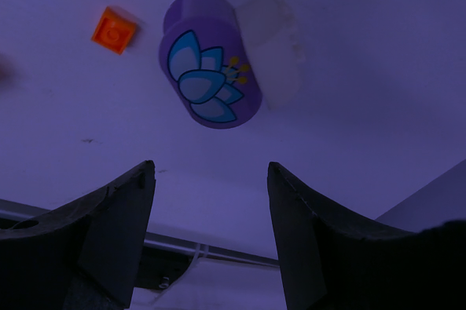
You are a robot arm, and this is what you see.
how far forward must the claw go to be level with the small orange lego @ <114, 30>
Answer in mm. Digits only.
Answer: 50
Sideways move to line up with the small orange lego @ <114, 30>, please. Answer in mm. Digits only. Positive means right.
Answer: -46
